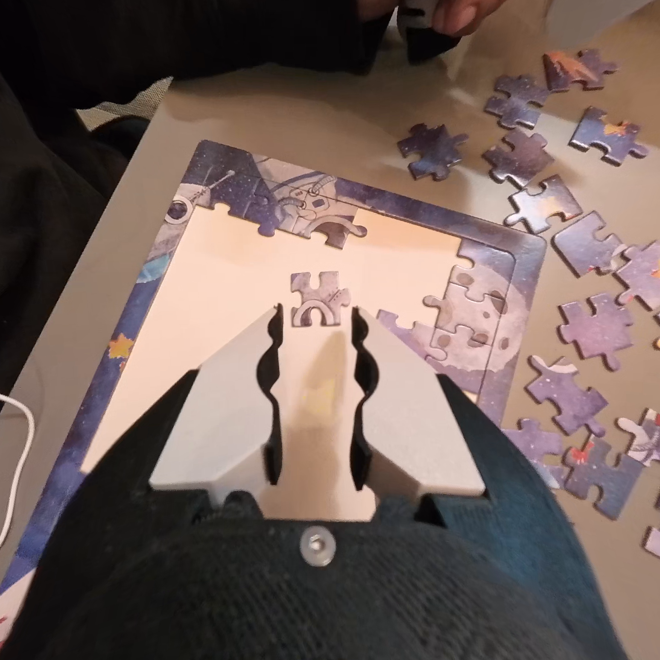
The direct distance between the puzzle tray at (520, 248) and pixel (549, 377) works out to 7.2 centimeters.
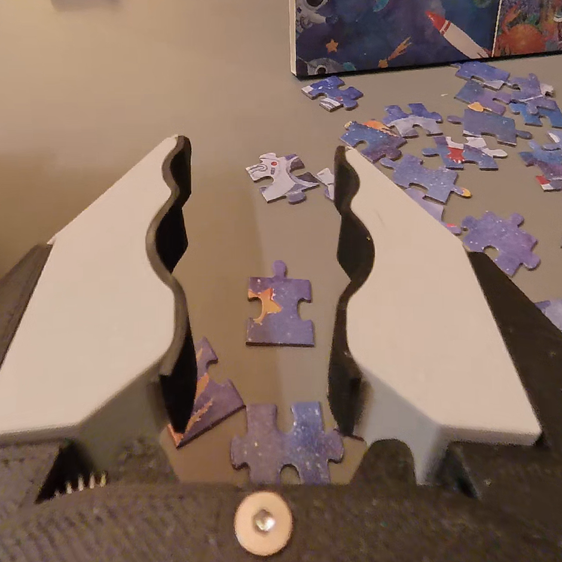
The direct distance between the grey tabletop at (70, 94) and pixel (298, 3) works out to 15.2 centimeters.
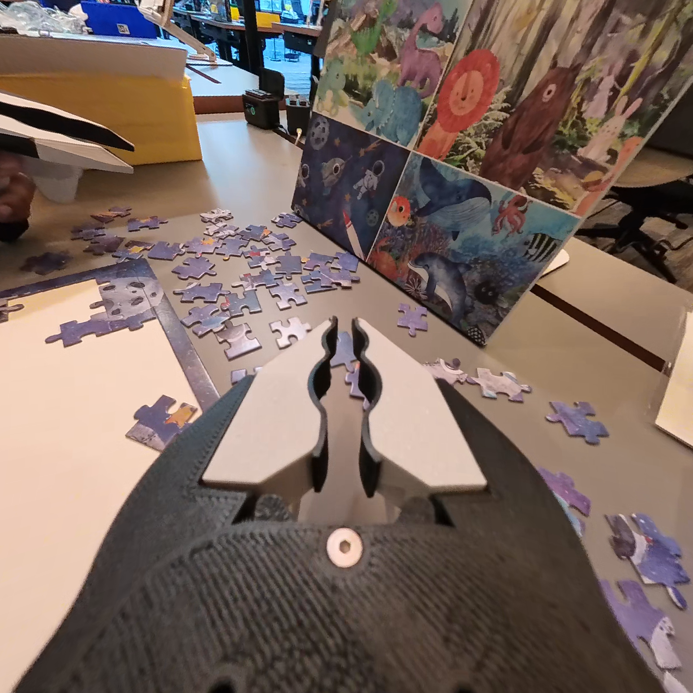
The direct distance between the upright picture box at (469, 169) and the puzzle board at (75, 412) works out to 33.0 centimeters.
